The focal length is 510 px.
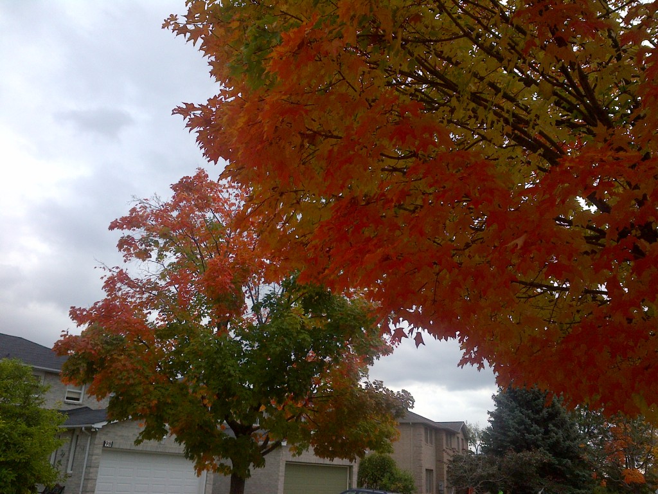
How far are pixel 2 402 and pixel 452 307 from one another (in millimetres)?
12105

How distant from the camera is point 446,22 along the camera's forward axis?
14.5 feet

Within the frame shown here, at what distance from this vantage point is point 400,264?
3602mm

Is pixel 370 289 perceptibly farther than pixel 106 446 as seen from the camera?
No

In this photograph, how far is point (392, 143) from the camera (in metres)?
4.12

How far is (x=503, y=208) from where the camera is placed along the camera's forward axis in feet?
11.3

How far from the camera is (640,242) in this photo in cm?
366

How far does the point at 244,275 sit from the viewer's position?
11648 mm

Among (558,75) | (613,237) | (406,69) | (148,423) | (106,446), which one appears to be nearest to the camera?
(613,237)

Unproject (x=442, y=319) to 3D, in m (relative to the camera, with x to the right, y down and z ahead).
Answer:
(0.86, 0.55, 3.87)

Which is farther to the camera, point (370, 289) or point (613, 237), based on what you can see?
point (370, 289)

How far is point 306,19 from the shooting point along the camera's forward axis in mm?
3852

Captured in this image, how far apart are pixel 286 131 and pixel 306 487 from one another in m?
22.0

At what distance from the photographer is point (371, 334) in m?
12.1

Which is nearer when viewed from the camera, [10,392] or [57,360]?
[10,392]

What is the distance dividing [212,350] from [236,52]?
22.6 ft

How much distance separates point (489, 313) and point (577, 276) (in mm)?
1606

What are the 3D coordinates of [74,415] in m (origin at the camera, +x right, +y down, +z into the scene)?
(-10.16, 6.74, 20.31)

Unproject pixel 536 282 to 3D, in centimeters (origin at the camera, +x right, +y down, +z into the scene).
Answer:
(215, 36, 525)

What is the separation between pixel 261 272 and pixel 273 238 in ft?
22.1

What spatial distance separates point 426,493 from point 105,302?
30368mm

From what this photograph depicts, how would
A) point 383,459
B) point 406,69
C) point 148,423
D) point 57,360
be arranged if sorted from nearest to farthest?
point 406,69 < point 148,423 < point 57,360 < point 383,459

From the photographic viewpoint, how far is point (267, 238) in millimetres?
5469
